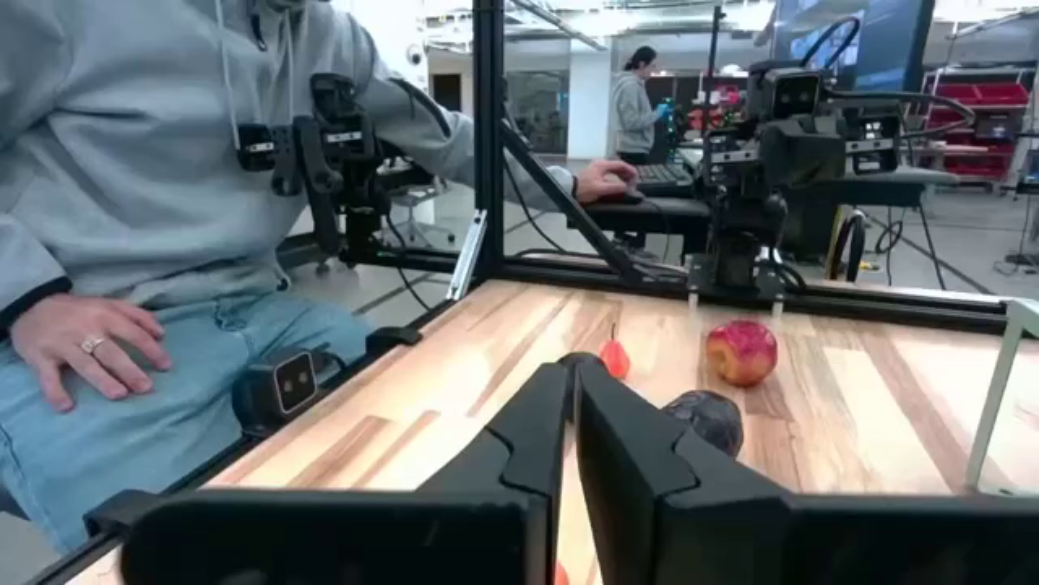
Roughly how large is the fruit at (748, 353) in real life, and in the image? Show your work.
Physical span ≈ 6.2 cm
Edges: (707, 353), (776, 353)
Span in pixels = 776 − 707 = 69 px
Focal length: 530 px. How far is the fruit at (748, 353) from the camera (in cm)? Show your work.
Distance = focal length × physical span ÷ span in pixels = 530 × 6.2 ÷ 69 = 47.6 cm
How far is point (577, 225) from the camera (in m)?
0.77
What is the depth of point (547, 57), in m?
4.22
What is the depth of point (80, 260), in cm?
48.7
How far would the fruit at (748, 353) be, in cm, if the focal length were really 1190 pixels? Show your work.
Distance = focal length × physical span ÷ span in pixels = 1190 × 6.2 ÷ 69 = 106.9 cm
